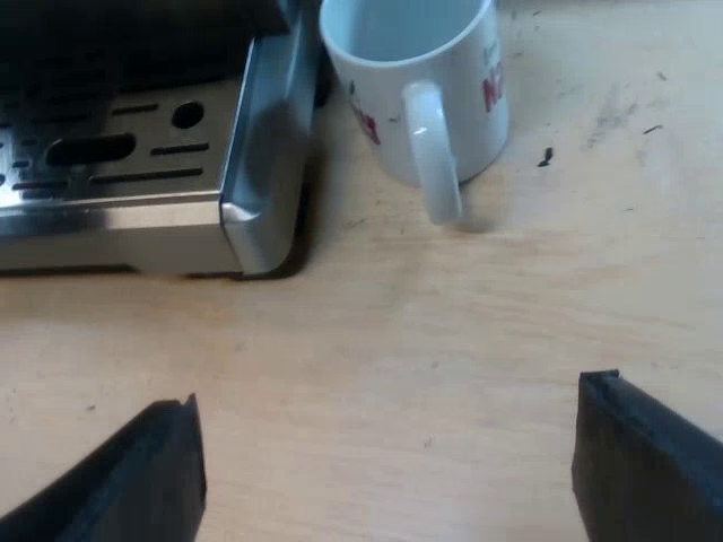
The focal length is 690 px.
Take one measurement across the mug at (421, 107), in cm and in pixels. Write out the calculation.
Actual size ≈ 7.8 cm
Edges: (356, 115), (505, 97)
Size in the image = √((505 - 356)² + (115 - 97)²) = 150 px
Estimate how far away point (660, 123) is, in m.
0.368
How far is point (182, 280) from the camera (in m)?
0.395
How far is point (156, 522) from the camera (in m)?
0.092
